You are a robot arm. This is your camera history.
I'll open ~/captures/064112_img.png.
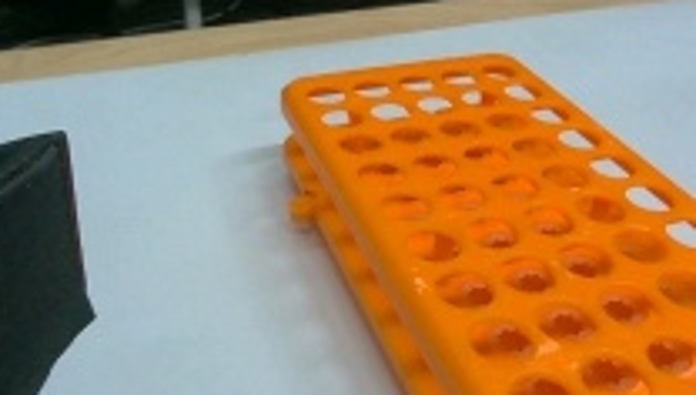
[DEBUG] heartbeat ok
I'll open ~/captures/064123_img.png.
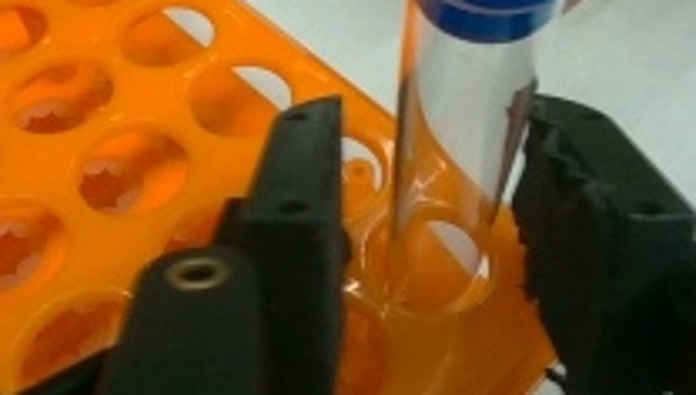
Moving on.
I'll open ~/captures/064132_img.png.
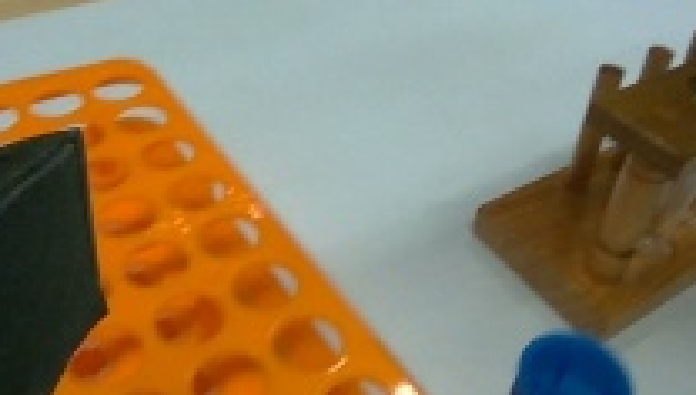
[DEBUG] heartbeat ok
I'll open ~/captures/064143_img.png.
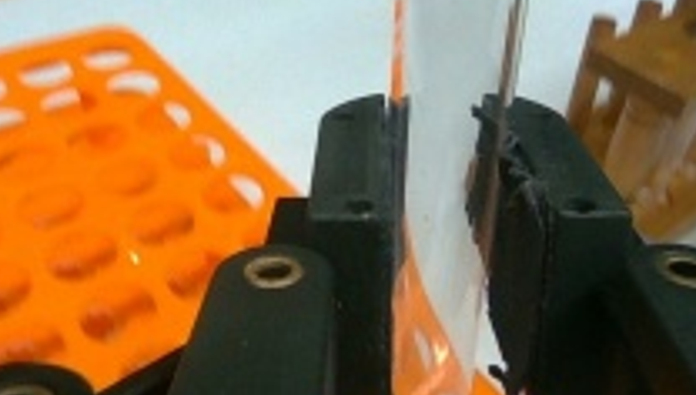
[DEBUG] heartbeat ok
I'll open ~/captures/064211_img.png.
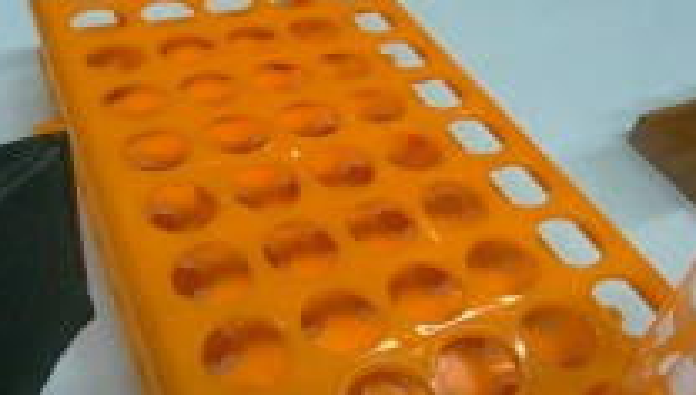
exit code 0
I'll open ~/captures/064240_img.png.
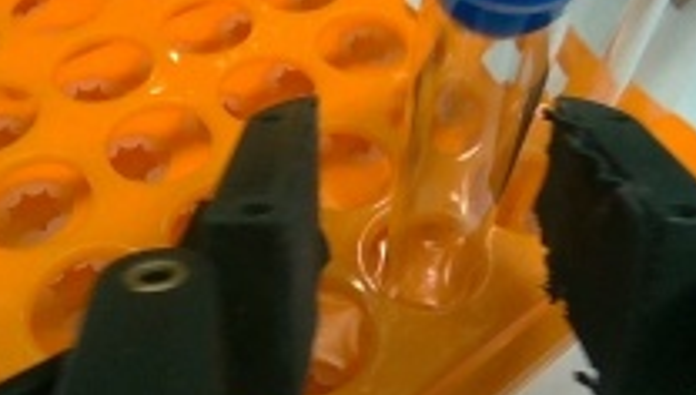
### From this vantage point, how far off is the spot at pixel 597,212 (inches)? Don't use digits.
three inches

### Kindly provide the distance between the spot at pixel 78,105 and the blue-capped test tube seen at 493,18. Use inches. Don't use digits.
four inches

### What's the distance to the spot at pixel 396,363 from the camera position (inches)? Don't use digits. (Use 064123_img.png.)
four inches

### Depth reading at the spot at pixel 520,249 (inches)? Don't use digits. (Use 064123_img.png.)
four inches

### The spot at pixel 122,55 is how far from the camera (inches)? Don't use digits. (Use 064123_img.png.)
five inches

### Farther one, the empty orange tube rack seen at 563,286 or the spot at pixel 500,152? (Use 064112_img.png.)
the spot at pixel 500,152

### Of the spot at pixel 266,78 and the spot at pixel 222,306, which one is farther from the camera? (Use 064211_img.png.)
the spot at pixel 266,78

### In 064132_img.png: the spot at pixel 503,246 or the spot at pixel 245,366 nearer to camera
the spot at pixel 245,366

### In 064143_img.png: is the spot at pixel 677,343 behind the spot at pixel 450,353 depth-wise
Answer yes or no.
no

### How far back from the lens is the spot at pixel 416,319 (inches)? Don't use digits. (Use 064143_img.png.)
three inches

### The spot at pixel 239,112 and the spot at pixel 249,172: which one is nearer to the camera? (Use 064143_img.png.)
the spot at pixel 249,172

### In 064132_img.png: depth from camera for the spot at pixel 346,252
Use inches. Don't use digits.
eleven inches

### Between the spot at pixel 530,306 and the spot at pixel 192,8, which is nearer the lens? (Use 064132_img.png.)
the spot at pixel 530,306

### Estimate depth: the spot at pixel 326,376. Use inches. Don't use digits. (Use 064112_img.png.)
ten inches

